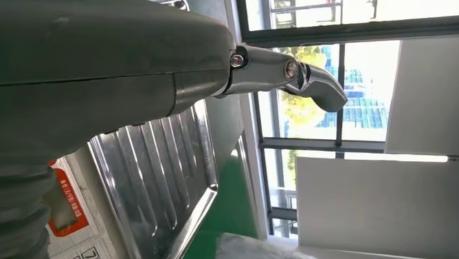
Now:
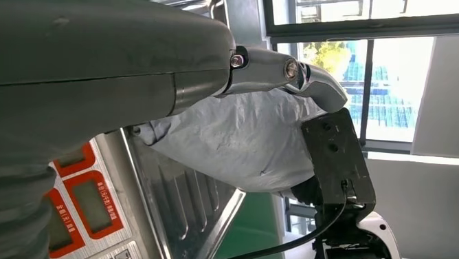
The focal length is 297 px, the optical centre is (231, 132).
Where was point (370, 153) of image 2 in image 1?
[347, 154]
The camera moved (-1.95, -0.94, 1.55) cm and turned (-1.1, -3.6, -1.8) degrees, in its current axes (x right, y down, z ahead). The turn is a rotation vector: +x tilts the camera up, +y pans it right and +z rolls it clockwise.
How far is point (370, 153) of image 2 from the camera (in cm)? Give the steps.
Same point in image 1: (347, 154)
Lens distortion: small
With the camera's turn undone = (347, 154) rotated by (1.1, 3.6, 1.8) degrees = (368, 153)
Shift in x = 368 - 370 = -2 px, too small to triangulate
Estimated depth ~ 313.0 cm
